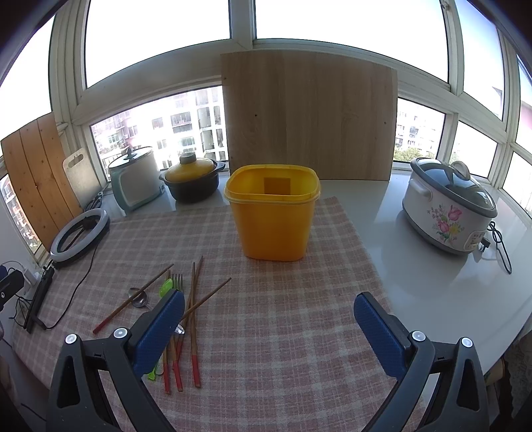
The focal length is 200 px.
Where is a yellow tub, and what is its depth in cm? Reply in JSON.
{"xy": [272, 219], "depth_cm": 29.9}
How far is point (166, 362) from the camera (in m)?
0.22
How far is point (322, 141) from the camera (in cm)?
55.7
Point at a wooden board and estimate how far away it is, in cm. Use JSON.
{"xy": [309, 116], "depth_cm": 51.5}
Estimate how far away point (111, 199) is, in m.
0.62
